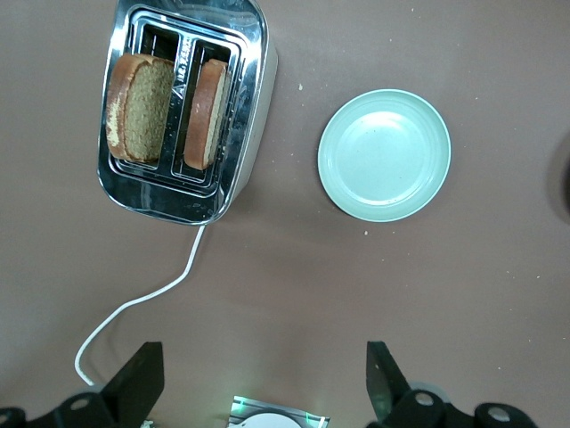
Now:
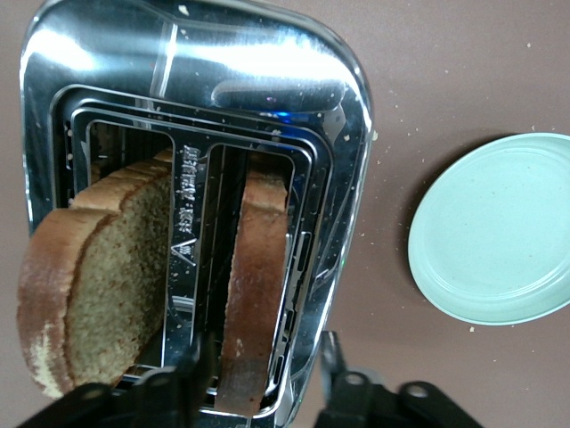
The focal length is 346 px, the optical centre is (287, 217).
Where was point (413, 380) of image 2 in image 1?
[327, 273]
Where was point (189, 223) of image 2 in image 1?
[182, 76]
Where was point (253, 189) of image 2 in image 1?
[211, 59]
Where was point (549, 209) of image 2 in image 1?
[409, 144]
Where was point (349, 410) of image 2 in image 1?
on the gripper
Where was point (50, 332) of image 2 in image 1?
[120, 96]
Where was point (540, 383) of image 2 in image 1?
[415, 281]
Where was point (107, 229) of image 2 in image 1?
[146, 67]
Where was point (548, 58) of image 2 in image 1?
[402, 48]
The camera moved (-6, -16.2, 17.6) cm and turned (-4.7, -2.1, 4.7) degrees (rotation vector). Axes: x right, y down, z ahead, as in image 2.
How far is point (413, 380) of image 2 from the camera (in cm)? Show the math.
In image 1: (327, 273)
Lens distortion: small
With the camera's turn undone = (327, 273) rotated by (4.7, 2.1, -4.7) degrees = (343, 240)
Disparity in y = 240 - 380 = -140 px
Pixels from centre = 240 - 217 = 23 px
Depth = (focal length * move down - pixels from centre * move ahead) / disparity = (346 * (-16.2) - 23 * 17.6) / (-140) = (-5605.2 - 404.8) / (-140) = -6010 / (-140) = 42.9 cm
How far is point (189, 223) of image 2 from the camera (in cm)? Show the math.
In image 1: (182, 76)
Lens distortion: small
With the camera's turn undone = (182, 76) rotated by (4.7, 2.1, -4.7) degrees = (180, 52)
Disparity in y = 52 - 223 = -171 px
Pixels from centre = 52 - 217 = -165 px
Depth = (focal length * move down - pixels from centre * move ahead) / disparity = (346 * (-16.2) - (-165) * 17.6) / (-171) = (-5605.2 - (-2904)) / (-171) = -2701.2 / (-171) = 15.8 cm
